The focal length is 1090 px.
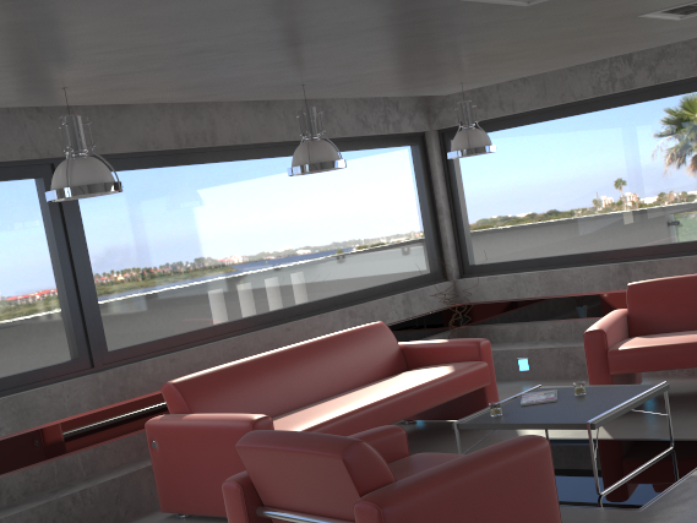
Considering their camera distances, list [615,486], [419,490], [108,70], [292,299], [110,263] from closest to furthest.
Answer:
[419,490]
[108,70]
[615,486]
[110,263]
[292,299]

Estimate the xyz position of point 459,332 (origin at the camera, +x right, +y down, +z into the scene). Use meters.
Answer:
(1.12, 0.71, 10.85)

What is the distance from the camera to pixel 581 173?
997 centimetres

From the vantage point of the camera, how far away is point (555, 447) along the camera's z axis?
23.8ft

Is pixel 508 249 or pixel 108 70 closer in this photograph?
pixel 108 70

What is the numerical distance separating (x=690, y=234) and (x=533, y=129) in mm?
1833

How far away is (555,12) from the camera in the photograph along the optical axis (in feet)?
18.7

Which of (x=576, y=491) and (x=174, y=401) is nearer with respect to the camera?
(x=576, y=491)

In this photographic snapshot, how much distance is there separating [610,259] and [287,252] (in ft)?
9.68

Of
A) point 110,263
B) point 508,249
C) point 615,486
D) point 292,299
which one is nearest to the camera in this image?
point 615,486

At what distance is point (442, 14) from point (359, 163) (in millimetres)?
4941

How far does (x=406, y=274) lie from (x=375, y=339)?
6.59 feet

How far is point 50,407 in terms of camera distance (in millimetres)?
7355

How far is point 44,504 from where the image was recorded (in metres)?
6.88

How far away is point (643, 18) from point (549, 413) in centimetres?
241

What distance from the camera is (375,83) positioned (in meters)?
7.72

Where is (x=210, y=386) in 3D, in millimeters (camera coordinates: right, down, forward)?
(-923, 839, 7333)

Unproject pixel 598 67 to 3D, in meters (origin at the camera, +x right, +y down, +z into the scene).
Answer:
(2.19, -1.69, 9.52)

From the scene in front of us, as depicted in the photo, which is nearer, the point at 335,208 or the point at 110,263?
the point at 110,263

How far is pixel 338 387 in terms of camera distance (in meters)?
8.12

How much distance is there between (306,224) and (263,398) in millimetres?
2368

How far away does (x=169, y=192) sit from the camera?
8480 mm

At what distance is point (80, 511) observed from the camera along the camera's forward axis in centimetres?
706
